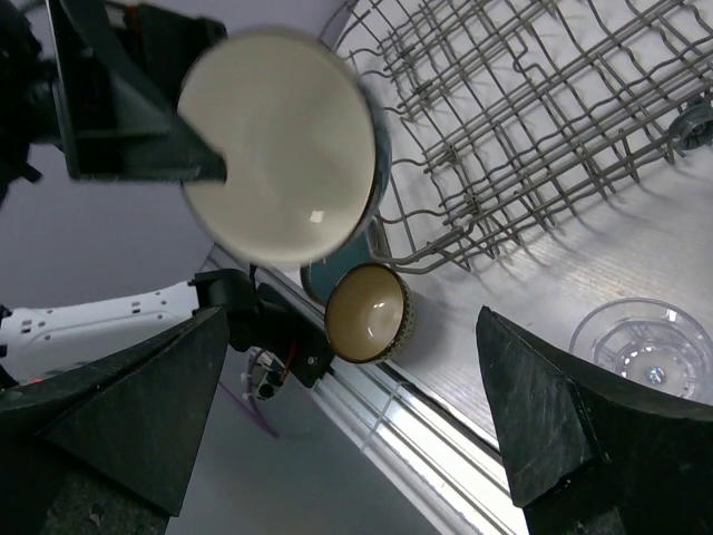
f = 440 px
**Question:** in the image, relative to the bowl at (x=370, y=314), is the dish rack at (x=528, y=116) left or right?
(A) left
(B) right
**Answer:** B

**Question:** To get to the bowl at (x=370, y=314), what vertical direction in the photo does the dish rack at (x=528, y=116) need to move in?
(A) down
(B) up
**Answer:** A

